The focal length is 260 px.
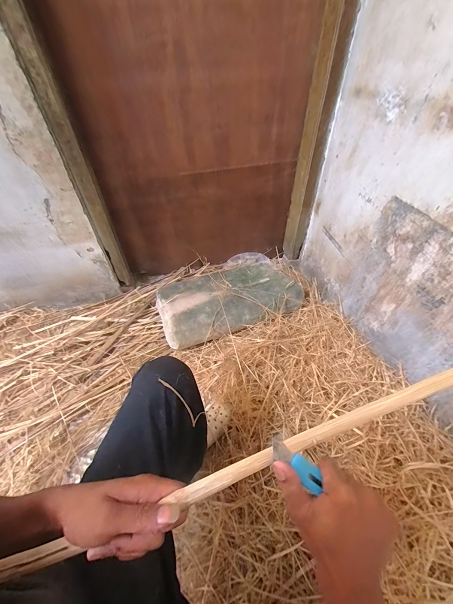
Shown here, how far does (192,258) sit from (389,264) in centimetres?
90.1

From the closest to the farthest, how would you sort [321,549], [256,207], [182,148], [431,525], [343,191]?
1. [321,549]
2. [431,525]
3. [343,191]
4. [182,148]
5. [256,207]

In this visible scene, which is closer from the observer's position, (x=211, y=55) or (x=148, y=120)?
(x=211, y=55)

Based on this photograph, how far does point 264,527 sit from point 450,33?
3.792 feet

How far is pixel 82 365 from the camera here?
3.268 ft

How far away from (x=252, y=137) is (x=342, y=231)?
51.2 centimetres

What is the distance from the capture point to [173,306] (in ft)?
3.54

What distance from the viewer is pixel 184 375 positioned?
0.49 m

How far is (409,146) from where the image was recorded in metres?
0.65

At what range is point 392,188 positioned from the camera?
72.0cm

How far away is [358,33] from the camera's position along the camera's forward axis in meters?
0.73

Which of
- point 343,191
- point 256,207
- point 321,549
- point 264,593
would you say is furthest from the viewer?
point 256,207

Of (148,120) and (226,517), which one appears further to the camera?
(148,120)

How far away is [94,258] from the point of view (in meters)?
1.10

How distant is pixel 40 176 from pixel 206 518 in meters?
1.15

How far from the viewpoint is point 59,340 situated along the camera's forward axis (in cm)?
105.0

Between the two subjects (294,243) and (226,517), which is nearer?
(226,517)

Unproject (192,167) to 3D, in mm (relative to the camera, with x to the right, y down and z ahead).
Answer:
(-147, -582, 1121)

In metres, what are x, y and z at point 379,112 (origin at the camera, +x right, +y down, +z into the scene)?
(0.423, -0.522, 0.717)

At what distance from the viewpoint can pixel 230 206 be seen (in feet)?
3.96

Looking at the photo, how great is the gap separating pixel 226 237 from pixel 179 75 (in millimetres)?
648

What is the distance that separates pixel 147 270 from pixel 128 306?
0.941 ft

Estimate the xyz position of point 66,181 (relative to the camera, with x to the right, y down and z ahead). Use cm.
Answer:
(-54.2, -40.8, 88.1)
